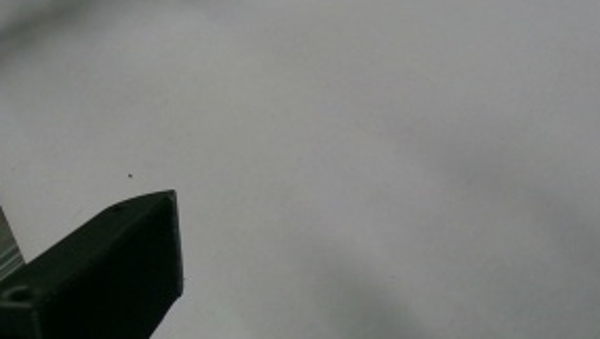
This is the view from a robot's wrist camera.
the point at (x=47, y=53) or the point at (x=361, y=93) in front ... the point at (x=361, y=93)
nearest to cam (the point at (x=563, y=236)|the point at (x=234, y=104)) ... the point at (x=563, y=236)
range to the point at (x=72, y=34) ... 36.4 centimetres
estimated depth of the point at (x=371, y=152) ... 19.0 centimetres
depth reading for the point at (x=544, y=165) ... 15.6 centimetres
